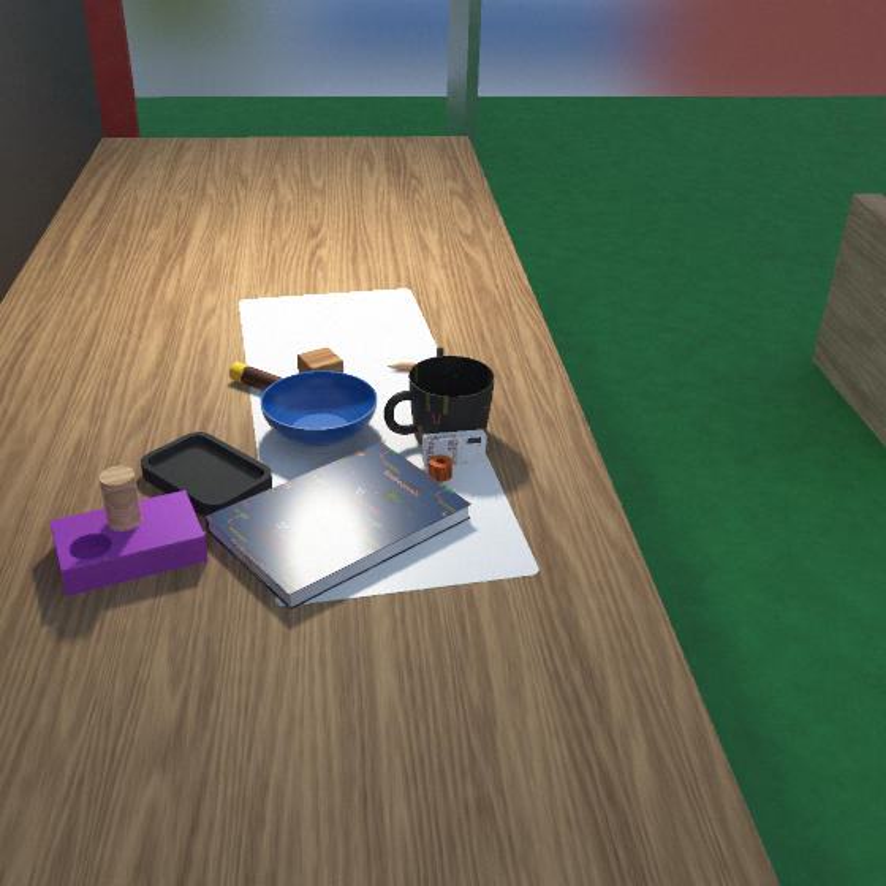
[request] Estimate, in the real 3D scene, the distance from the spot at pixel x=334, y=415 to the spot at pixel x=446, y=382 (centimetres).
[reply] ~13 centimetres
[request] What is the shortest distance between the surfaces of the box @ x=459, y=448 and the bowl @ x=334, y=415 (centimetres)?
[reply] ~6 centimetres
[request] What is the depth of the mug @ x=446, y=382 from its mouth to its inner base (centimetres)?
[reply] ~7 centimetres
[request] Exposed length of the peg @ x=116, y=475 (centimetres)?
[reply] ~5 centimetres
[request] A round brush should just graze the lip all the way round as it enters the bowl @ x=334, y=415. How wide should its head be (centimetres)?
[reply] ~12 centimetres
